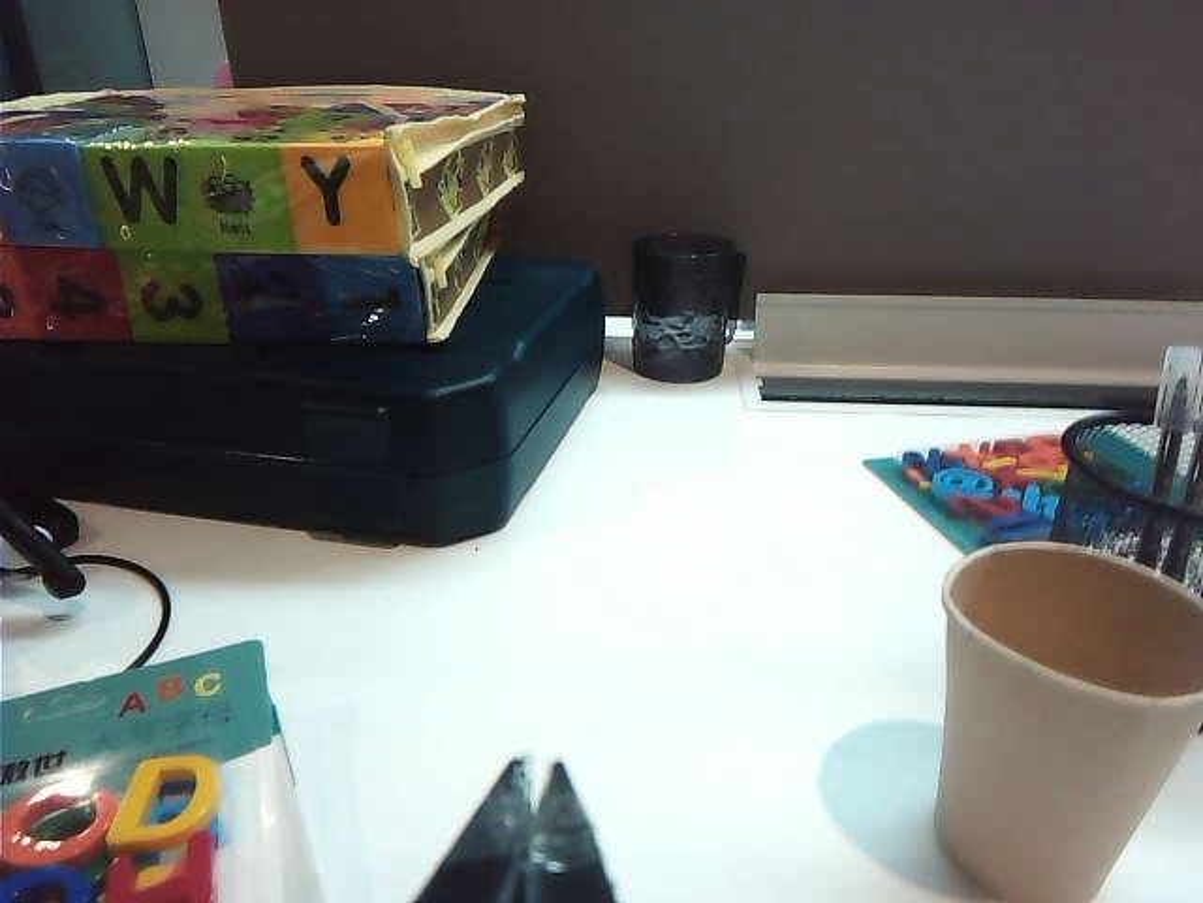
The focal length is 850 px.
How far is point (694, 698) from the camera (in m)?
0.35
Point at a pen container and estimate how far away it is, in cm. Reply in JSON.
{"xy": [1109, 508], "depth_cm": 31.3}
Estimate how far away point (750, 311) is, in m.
0.72
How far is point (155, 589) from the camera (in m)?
0.41
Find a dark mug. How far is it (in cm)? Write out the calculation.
Position in the image: (687, 273)
Edge pixels: (688, 234), (688, 380)
Size in the image = 380 - 234 = 146 px
True size ≈ 11.7 cm
Depth = focal length * true size / size in the image = 850 * 11.7 / 146 = 68.1 cm
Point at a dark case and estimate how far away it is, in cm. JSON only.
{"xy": [365, 443], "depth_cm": 41.9}
